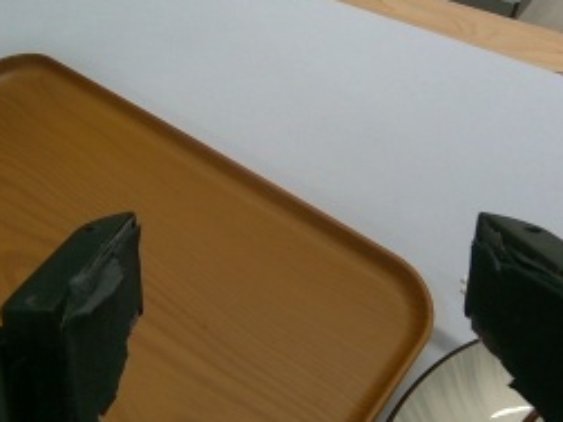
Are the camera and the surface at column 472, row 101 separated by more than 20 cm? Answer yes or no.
Yes
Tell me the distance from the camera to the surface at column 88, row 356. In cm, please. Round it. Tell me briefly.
That's 7 cm.
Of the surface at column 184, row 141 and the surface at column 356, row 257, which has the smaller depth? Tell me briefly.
The surface at column 356, row 257, it seems.
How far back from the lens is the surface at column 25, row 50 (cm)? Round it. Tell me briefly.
Estimated at 41 cm.
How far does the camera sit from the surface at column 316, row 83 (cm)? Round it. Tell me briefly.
Roughly 37 cm.
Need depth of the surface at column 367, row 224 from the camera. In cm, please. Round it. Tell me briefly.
Approximately 28 cm.
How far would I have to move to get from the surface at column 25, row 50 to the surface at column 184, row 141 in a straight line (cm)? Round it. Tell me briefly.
Just about 21 cm.
